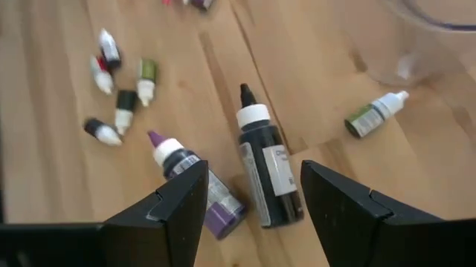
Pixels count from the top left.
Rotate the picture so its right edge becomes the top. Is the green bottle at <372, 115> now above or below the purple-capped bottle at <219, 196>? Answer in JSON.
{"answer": "above"}
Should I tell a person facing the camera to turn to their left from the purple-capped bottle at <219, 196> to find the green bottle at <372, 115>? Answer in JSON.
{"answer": "yes"}
